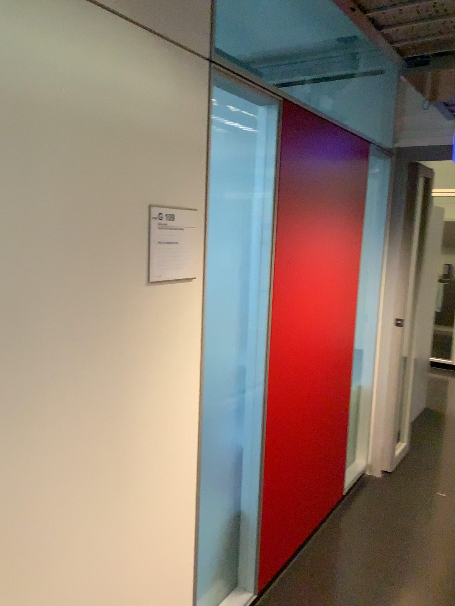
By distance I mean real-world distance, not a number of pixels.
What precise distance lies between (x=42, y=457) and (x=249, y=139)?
1373 mm

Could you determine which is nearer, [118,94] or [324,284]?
[118,94]

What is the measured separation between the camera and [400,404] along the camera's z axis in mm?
3707

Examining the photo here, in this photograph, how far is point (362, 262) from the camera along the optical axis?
308cm

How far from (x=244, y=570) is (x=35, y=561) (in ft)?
4.43

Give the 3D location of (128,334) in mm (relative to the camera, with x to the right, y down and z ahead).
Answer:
(-263, 100, 1347)

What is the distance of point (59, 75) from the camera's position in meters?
1.08

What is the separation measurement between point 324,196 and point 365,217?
2.82ft

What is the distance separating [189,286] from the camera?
5.03 feet

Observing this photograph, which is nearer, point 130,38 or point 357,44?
point 130,38

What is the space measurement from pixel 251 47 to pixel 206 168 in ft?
7.92

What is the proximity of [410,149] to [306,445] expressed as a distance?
190cm

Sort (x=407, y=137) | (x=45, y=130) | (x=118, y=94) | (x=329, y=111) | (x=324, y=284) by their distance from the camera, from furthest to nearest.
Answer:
(x=329, y=111) > (x=407, y=137) > (x=324, y=284) > (x=118, y=94) > (x=45, y=130)

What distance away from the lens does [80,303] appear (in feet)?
3.93

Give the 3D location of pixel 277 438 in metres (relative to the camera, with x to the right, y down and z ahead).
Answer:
(0.22, 0.61, 2.16)

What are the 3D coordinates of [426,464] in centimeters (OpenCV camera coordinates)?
(145, 122, 366)

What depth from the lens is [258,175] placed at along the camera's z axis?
6.46 feet

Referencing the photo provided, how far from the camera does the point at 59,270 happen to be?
113 centimetres

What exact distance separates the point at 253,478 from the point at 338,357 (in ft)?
2.92

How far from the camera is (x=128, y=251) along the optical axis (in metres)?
1.31

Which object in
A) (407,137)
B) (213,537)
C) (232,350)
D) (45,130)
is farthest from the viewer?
(407,137)

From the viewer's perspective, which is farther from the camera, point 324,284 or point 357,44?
point 357,44

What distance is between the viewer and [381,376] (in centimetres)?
332
